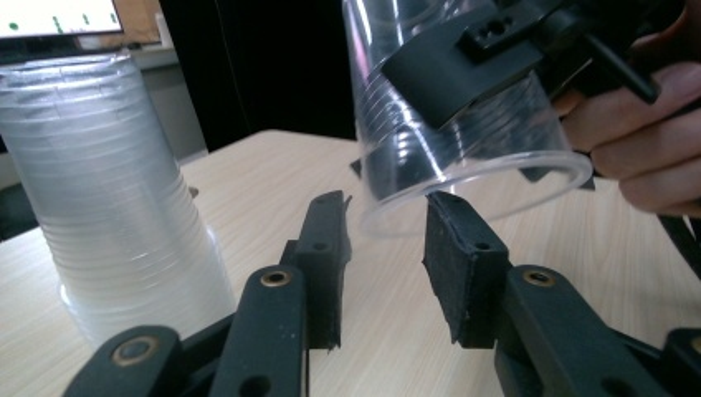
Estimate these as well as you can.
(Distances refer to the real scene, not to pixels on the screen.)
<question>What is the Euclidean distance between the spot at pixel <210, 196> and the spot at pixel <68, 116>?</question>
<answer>12.8 inches</answer>
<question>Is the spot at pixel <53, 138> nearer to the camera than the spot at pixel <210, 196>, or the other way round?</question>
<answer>The spot at pixel <53, 138></answer>
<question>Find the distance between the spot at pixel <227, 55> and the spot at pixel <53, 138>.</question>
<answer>52.3 inches</answer>
